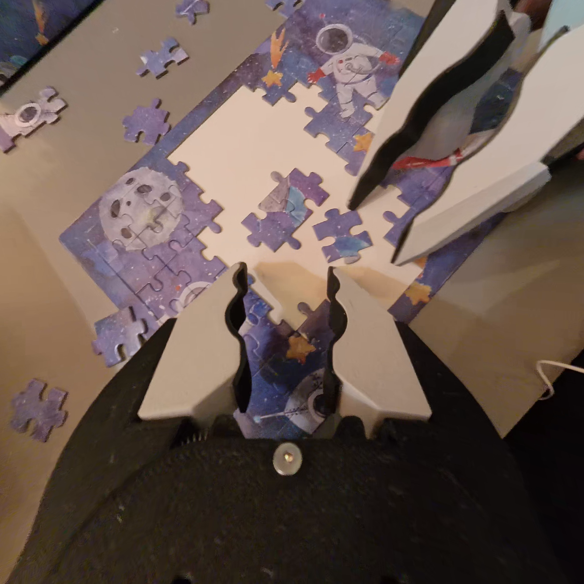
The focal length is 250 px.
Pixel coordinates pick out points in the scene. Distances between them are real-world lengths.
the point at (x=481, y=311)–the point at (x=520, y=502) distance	5 inches
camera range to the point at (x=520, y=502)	2 inches
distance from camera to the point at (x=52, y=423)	6 inches
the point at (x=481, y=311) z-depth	6 inches
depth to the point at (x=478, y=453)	2 inches
